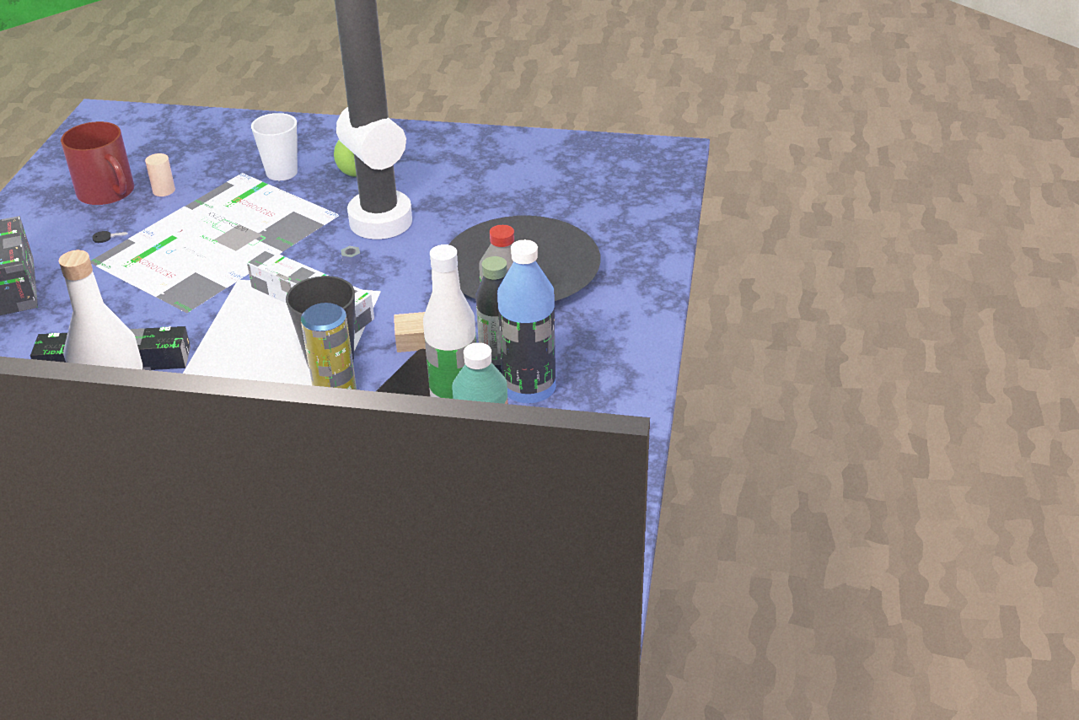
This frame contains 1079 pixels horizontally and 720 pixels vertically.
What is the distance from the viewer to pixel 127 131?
2.180m

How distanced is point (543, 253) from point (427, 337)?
0.387 meters

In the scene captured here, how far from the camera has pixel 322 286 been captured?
5.484 feet

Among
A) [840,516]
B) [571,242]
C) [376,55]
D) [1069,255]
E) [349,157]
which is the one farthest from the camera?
[1069,255]

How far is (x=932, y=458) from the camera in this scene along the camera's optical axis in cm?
256.1

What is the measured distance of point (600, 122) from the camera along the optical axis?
3.616m

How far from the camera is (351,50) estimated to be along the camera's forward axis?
1.746 m

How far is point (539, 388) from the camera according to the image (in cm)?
161.4

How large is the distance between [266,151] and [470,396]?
2.425ft

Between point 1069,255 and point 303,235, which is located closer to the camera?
point 303,235

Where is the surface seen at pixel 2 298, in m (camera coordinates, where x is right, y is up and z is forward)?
(-0.722, 0.082, 1.776)

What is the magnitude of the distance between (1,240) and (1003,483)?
5.911ft

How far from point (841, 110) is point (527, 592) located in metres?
2.838

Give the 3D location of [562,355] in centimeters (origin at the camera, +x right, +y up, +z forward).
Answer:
(3.0, 0.6, 169.8)

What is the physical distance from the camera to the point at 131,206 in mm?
1998

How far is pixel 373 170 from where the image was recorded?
1859 millimetres

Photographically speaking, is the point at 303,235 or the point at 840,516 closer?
the point at 303,235

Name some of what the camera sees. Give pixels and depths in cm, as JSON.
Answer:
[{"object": "mug", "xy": [98, 163], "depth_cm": 196.2}, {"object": "key", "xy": [105, 236], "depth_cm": 193.1}]
